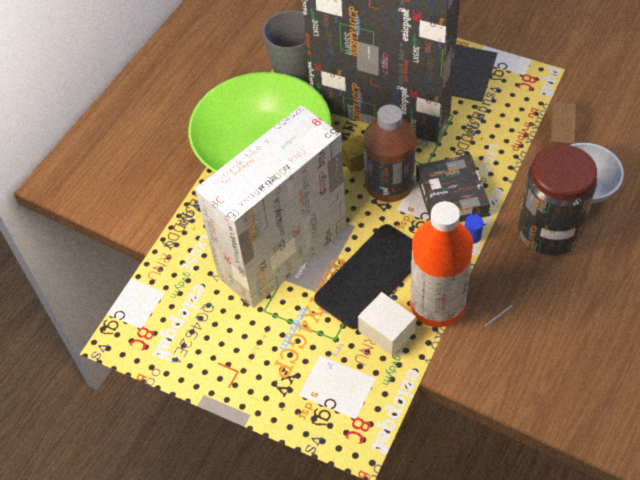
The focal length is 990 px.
[request] Range to the cup at (287, 35)? Give it in feet. Use a full sentence.
[reply] The estimated depth of the cup at (287, 35) from the camera is 4.6 feet.
[request] What distance separates the bottle at (440, 267) from the camera? Give it in feet. Use a full sentence.
[reply] The depth of the bottle at (440, 267) is 3.6 feet.
[request] Let me know the depth of the block at (562, 124). Give it in feet. Use a full sentence.
[reply] The block at (562, 124) is at a depth of 4.4 feet.
[request] What is the distance between the camera and the point at (446, 150)? Give it in feet. Use a full sentence.
[reply] The distance between the lens and the point at (446, 150) is 4.4 feet.
